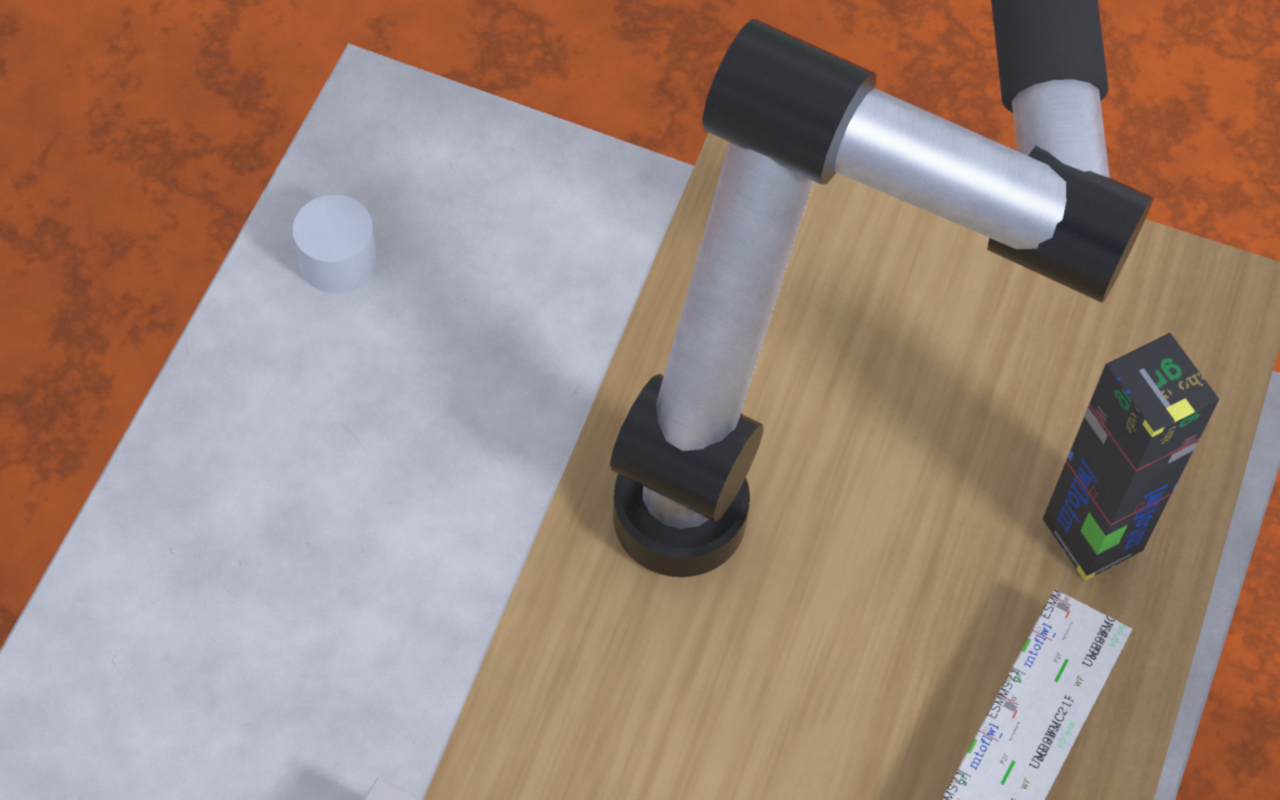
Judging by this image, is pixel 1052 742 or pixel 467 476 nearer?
pixel 1052 742

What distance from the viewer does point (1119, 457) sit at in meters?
1.298

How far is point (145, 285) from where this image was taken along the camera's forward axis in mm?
2509

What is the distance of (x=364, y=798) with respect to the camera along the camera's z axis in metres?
1.288

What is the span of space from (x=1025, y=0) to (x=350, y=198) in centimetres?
43.9

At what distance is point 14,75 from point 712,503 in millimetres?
1544

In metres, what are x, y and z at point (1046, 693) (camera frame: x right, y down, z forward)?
(0.221, 0.160, 1.338)

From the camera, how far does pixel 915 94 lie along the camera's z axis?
265.2 centimetres

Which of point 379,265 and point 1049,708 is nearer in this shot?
point 1049,708

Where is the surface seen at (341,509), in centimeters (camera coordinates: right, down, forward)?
(-17.3, 6.3, 142.0)

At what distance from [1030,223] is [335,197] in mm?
461

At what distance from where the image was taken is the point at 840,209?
5.009ft

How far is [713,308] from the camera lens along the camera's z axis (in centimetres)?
124.7

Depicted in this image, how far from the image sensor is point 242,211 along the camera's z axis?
2.555 meters

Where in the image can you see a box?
(1128, 455)

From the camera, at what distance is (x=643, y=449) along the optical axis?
1.319 m

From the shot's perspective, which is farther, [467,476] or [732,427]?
[467,476]

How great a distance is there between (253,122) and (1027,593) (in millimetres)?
1417
